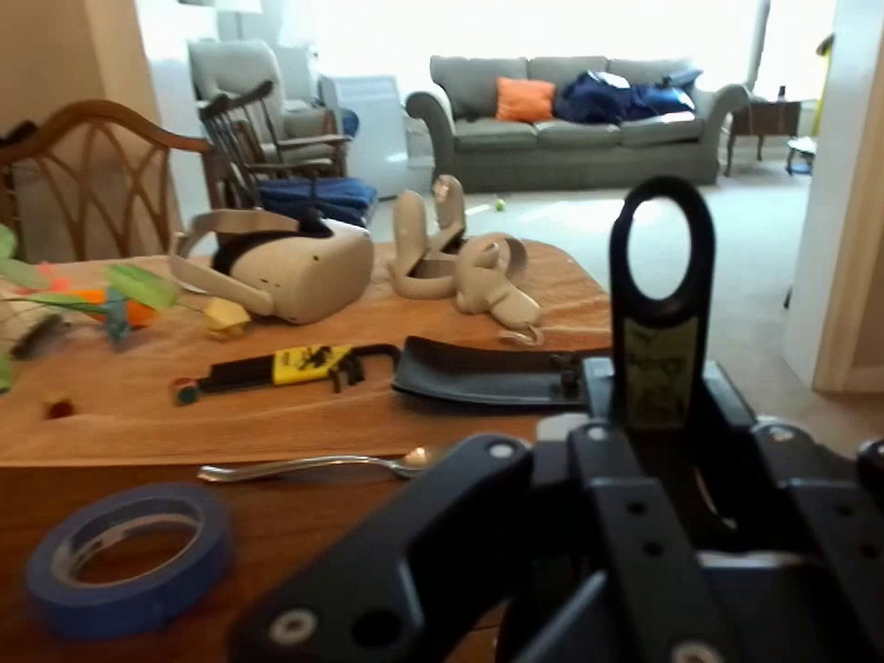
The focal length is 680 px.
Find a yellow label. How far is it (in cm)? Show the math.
Location: (305, 362)
Opposite edges: (272, 368), (343, 359)
Size in pixels = sqrt((343 - 272)^2 + (368 - 359)^2) = 72 px
Physical size ≈ 6.3 cm
Distance = focal length * physical size / size in pixels = 680 * 6.3 / 72 = 59.5 cm
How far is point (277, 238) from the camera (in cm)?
75.3
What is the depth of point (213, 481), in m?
0.499
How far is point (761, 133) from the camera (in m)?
4.854
